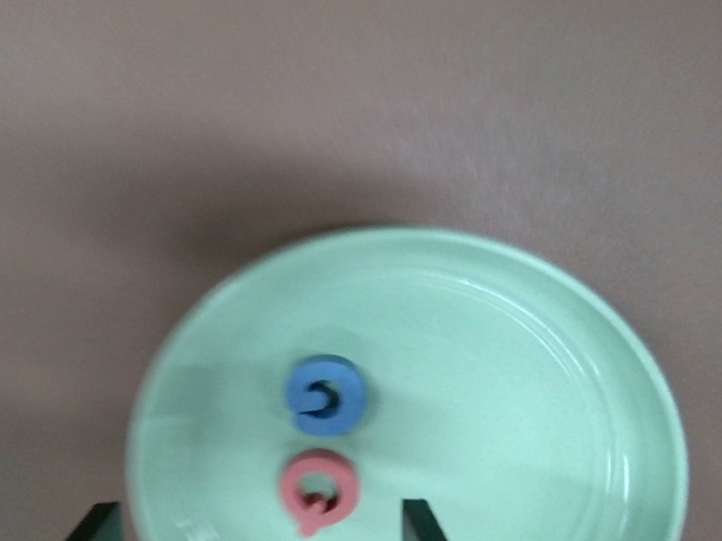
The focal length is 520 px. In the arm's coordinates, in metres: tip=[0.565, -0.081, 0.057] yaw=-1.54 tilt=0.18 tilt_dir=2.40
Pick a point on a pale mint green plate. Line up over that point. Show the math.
Pale mint green plate: pixel (524, 412)
Spot straight below the gripper: (282, 443)
Offset right in the image: about 0.093 m
Offset up in the image: about 0.016 m
Image right, in the arm's axes = (cos(yaw), sin(yaw)) = (cos(-1.54), sin(-1.54)) = (0.031, -1.000)
Image up, in the arm's axes = (-sin(yaw), cos(yaw)) = (1.000, 0.031)
Move = offset right * image right + offset up * image up = 0.093 * (0.031, -1.000) + 0.016 * (1.000, 0.031) = (0.019, -0.093) m
New position = tip + move = (0.565, -0.081) + (0.019, -0.093) = (0.584, -0.174) m
Distance to move = sqrt(0.019^2 + (-0.093)^2) = 0.095 m
Lined up before the move (within 0.02 m)? 0.095 >= 0.02, so no
